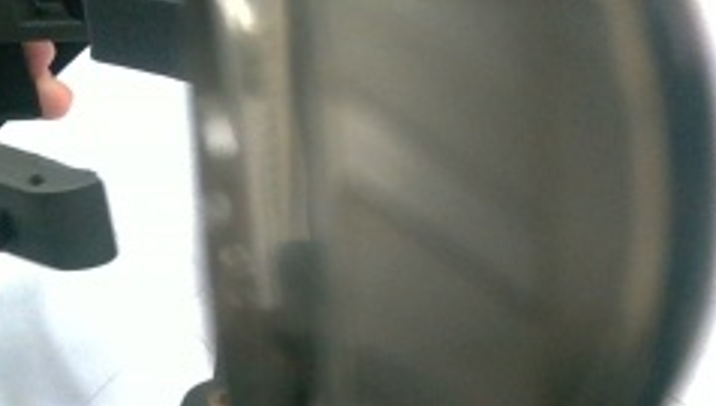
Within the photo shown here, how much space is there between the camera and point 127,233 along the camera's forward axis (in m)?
0.321

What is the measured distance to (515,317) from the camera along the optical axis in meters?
0.050

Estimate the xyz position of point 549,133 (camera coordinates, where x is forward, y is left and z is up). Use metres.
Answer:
(0.051, -0.014, 0.005)

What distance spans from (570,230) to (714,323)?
176 millimetres

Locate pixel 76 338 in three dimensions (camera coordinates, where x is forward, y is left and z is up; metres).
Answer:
(0.292, 0.134, -0.064)

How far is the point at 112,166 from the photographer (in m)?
0.357

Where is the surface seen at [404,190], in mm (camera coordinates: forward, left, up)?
(48, -3, 1)

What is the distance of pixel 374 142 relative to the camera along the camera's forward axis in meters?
0.048

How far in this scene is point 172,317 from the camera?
0.278 metres

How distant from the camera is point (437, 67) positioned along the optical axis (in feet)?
0.160

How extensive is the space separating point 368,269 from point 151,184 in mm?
308

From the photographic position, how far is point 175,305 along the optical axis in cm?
28.1

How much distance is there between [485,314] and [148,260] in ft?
0.911

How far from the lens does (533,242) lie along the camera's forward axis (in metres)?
0.050

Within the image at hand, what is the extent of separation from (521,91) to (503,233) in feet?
0.034

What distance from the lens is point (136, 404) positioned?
0.258m

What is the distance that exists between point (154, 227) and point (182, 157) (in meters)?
0.043
